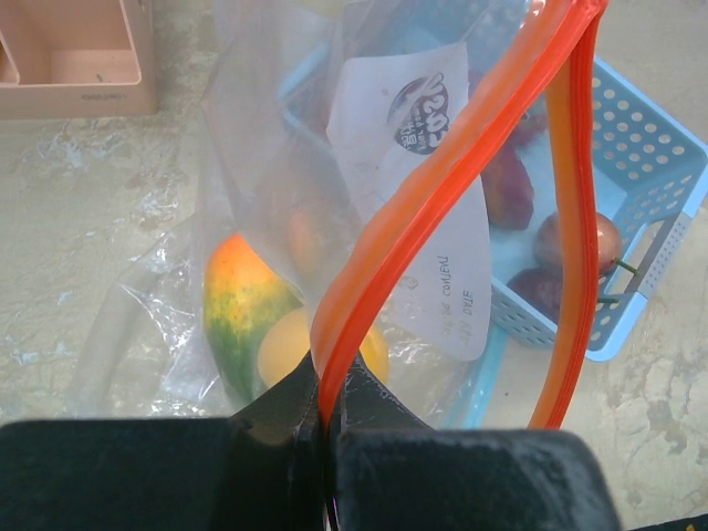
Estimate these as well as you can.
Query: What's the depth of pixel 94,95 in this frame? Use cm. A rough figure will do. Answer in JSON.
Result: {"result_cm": 33}
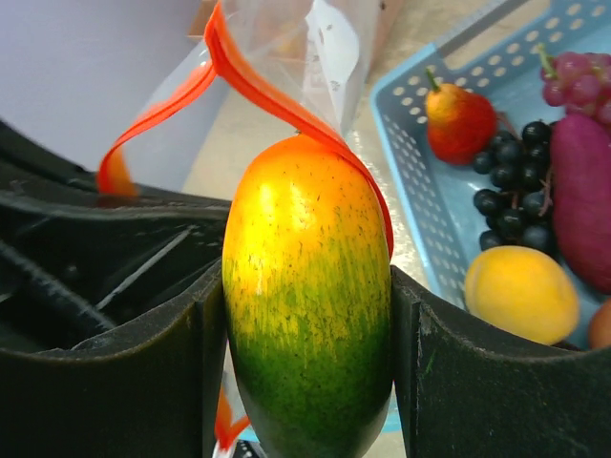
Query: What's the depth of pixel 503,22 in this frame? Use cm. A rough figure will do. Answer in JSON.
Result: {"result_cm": 35}
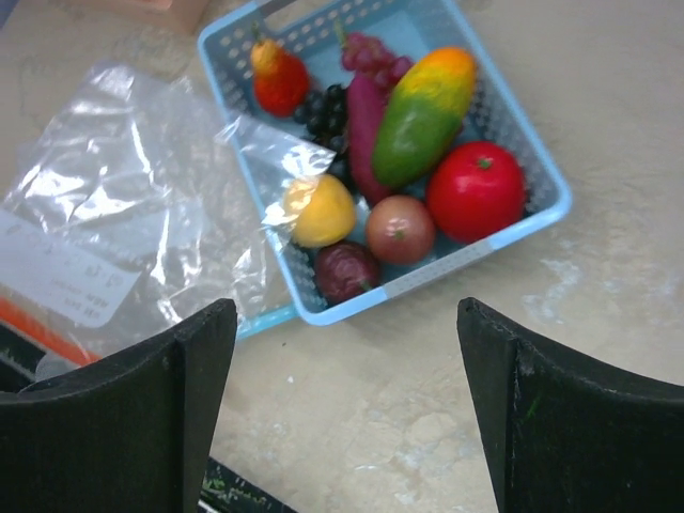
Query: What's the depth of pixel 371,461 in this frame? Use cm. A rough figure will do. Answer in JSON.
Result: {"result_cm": 36}
